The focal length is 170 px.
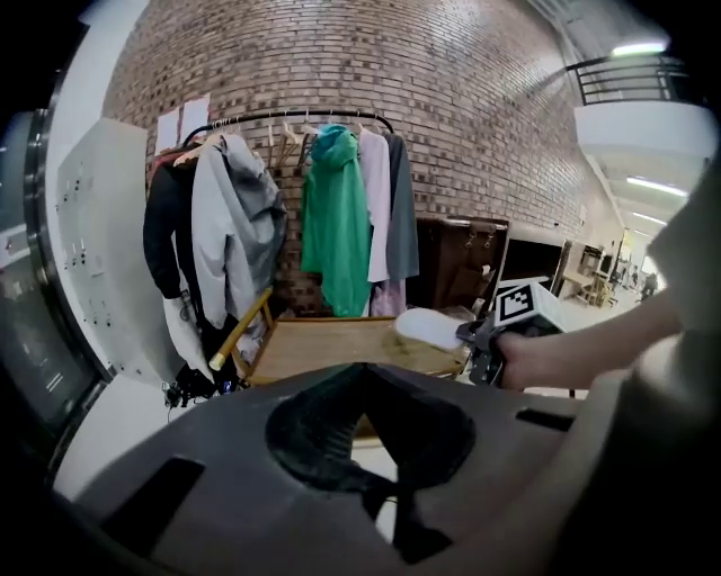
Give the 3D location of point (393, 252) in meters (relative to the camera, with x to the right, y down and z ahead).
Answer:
(0.113, -0.111, 0.586)

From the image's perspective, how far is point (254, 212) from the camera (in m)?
0.654

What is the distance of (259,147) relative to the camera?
0.680m

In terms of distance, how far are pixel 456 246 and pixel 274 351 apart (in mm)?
765

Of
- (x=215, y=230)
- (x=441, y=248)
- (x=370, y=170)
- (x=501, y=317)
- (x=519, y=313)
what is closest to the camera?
(x=519, y=313)

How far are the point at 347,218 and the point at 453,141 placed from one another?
997 millimetres

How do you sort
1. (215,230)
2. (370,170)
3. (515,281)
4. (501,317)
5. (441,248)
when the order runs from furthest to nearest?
(515,281), (441,248), (370,170), (215,230), (501,317)

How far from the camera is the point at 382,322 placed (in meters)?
0.666

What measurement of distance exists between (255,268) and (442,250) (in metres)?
0.795

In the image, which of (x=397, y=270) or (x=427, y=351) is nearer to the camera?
(x=427, y=351)

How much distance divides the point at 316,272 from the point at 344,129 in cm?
75.9

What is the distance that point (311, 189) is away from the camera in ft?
2.547

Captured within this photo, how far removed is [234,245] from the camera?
1.555 ft

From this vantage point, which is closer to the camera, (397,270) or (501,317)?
(501,317)

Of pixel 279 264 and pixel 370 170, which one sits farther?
pixel 279 264

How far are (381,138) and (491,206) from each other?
1.110m

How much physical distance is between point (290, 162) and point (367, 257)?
0.707 meters

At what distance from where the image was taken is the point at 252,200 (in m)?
0.627

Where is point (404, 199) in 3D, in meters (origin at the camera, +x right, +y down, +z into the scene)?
(0.144, -0.281, 0.523)

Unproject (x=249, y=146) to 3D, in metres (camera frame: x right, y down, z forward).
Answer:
(-0.597, -0.735, 0.662)

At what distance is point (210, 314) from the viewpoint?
0.509 meters

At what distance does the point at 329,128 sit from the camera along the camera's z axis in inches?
19.65

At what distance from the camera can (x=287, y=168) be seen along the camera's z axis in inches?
30.19
